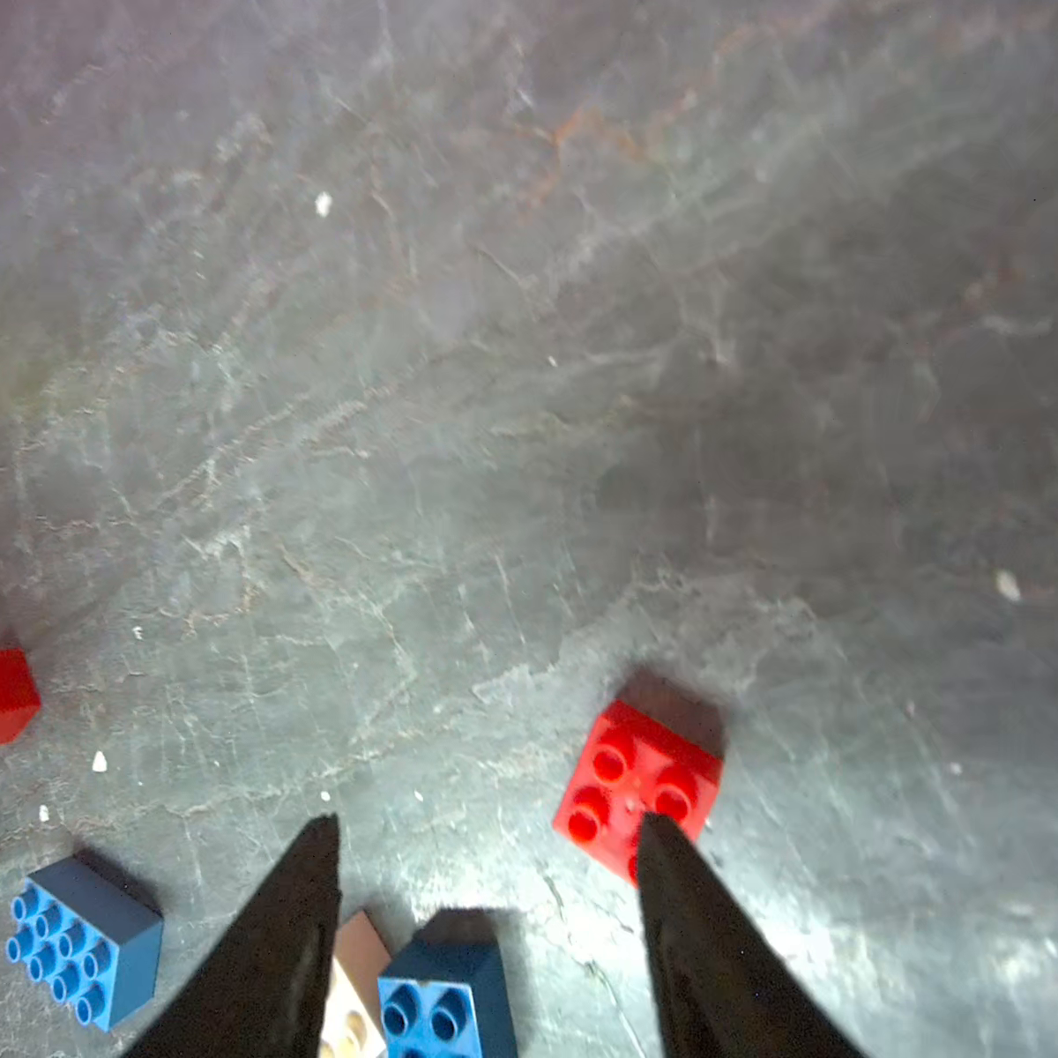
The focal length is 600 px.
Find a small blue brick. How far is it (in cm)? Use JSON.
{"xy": [87, 938], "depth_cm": 23.3}
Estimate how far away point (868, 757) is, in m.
0.142
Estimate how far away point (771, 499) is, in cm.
15.4
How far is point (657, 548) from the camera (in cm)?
16.6
